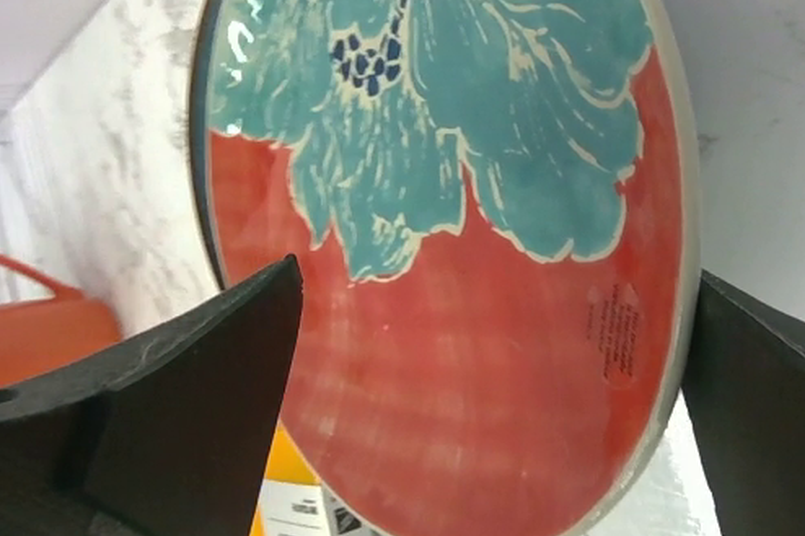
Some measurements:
1. is it lined up with the teal flower located at (460, 202) within 4 centimeters or not
True or false?
true
